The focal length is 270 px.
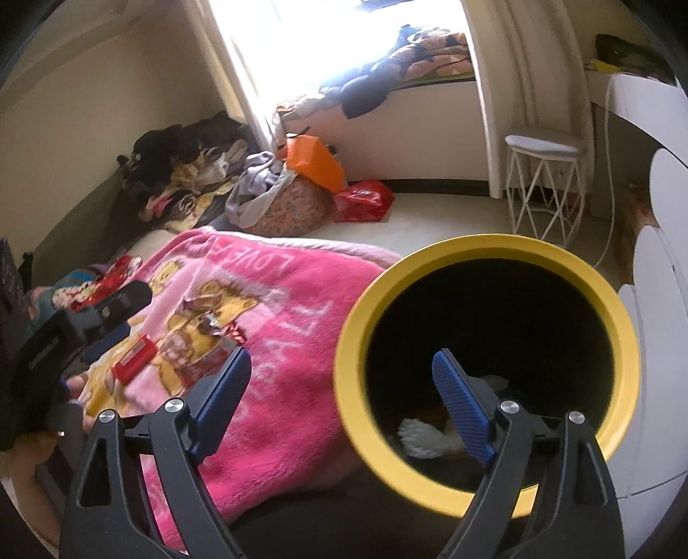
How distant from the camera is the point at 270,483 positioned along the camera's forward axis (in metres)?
0.173

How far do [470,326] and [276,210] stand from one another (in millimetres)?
1324

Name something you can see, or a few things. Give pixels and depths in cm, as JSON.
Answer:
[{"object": "yellow-rimmed bin", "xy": [348, 387], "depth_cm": 18.6}]

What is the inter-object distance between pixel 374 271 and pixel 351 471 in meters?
0.239

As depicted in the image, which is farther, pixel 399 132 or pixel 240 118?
pixel 240 118

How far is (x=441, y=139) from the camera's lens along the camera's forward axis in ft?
3.833

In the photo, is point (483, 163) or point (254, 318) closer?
point (254, 318)

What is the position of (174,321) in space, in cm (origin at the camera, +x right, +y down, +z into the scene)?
(-29.5, 6.8, 39.5)

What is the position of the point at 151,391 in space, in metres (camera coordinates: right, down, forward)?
(-0.266, 0.152, 0.273)

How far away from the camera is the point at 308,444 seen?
0.662 feet

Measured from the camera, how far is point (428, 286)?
0.273 meters

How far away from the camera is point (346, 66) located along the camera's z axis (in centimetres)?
116.0

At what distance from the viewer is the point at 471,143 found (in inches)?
42.82

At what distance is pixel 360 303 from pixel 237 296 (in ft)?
0.772

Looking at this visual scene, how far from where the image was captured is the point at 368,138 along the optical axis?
4.581 ft

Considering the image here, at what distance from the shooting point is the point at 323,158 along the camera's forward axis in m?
1.422

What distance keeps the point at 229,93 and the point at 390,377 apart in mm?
2036

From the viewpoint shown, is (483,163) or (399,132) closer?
(483,163)
